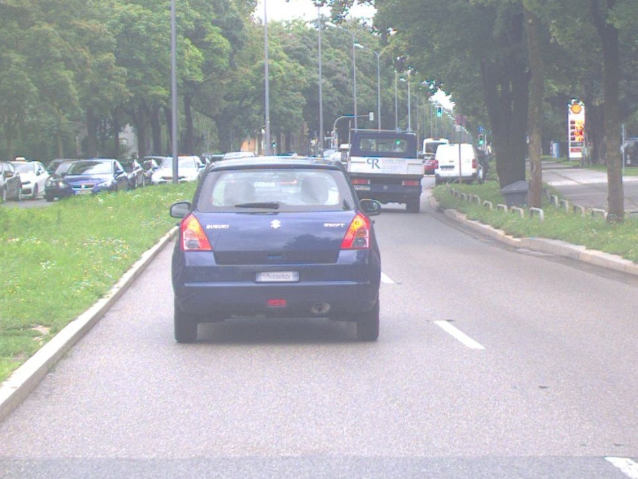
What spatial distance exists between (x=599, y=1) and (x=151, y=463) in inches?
990

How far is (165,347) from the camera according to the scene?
17.4m

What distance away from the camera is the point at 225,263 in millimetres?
17061

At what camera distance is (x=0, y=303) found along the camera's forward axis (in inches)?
820

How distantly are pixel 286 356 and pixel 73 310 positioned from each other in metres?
3.65

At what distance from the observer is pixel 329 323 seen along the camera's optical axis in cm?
1762

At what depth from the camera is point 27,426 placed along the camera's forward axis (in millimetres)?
12714

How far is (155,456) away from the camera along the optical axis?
1135 cm

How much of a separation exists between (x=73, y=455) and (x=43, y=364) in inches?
172

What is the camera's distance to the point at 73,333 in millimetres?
18326

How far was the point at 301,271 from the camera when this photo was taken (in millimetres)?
16958

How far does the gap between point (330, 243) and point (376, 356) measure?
0.93 meters

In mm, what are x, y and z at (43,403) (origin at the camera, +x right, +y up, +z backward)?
(-1684, -994, -13710)

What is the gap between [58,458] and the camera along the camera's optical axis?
37.1 feet

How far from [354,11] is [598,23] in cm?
2460

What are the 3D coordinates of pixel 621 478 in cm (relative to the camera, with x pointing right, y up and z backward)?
(143, -112, -1052)

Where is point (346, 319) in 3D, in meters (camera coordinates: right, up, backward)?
(0.22, -0.61, -17.19)
